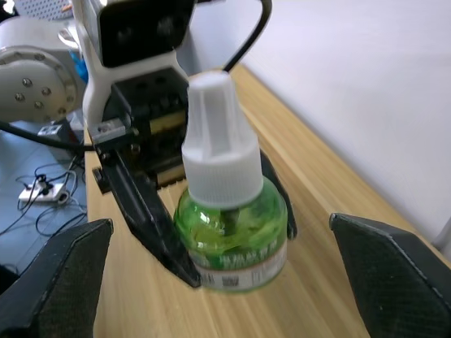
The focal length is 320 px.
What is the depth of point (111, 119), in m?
0.164
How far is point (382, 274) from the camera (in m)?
0.075
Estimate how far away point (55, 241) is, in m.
0.079
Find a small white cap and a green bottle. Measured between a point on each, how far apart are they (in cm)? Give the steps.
Small white cap: pixel (220, 149), depth ≈ 10.0 cm
Green bottle: pixel (231, 217), depth ≈ 11.4 cm
Offset across the image ≈ 2.3 cm
Depth offset = 11.4 − 10.0 = 1.4 cm
Straight-line distance = √(offset across the image² + depth offset²) = √(2.3² + 1.4²) = 2.7 cm
